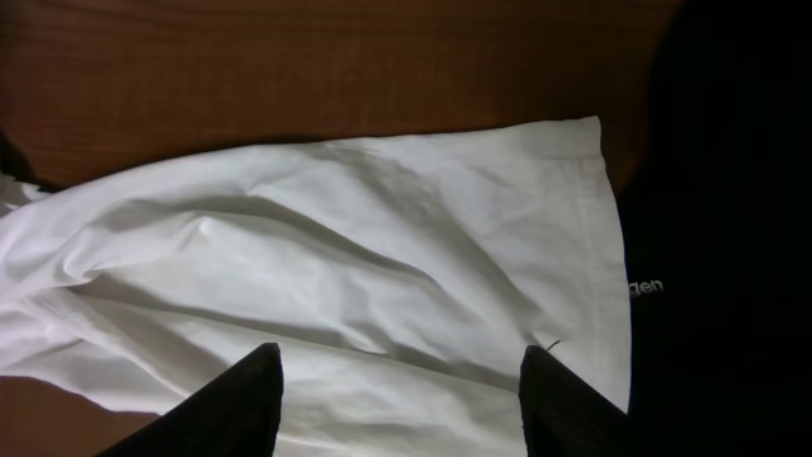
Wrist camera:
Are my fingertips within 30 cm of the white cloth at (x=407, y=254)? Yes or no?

Yes.

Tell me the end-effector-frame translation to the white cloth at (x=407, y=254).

Right by 0.3 cm / down by 5.5 cm / forward by 16.2 cm.

